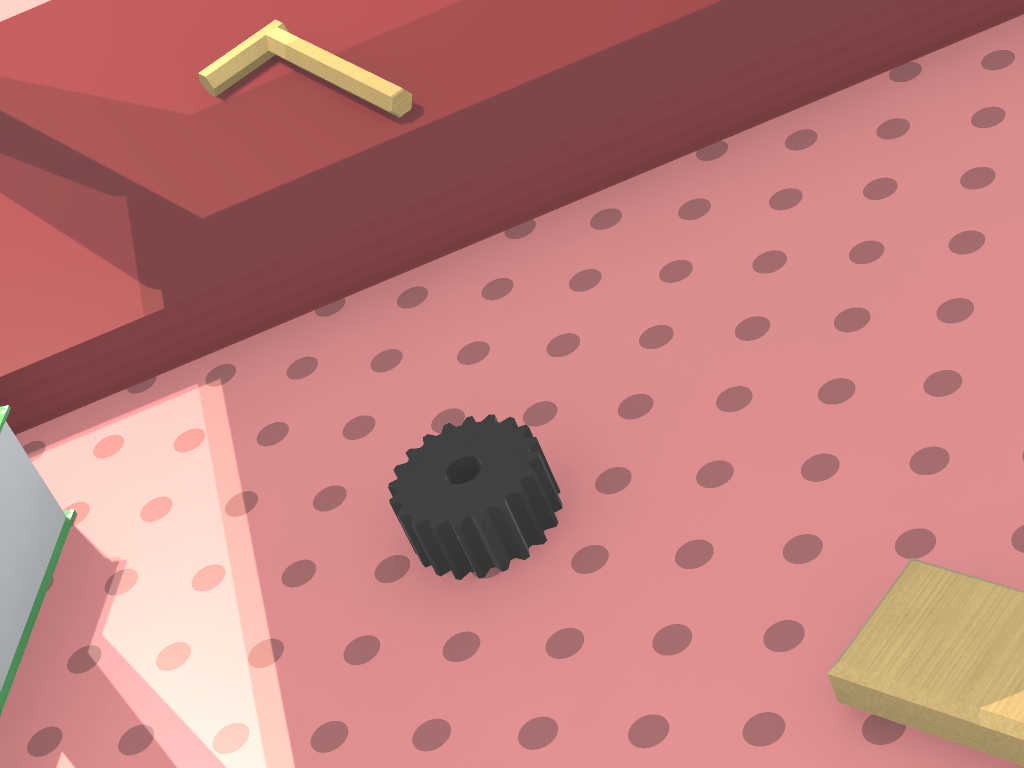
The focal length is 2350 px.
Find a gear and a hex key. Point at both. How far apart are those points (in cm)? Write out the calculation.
Gear: pixel (475, 496), depth ≈ 48.3 cm
Hex key: pixel (306, 60), depth ≈ 62.5 cm
Offset across the image ≈ 11.9 cm
Depth offset = 62.5 − 48.3 = 14.2 cm
Distance = √(offset across the image² + depth offset²) = √(11.9² + 14.2²) = 18.5 cm
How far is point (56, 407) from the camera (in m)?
0.579
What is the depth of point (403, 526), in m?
0.488
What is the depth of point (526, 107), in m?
0.582
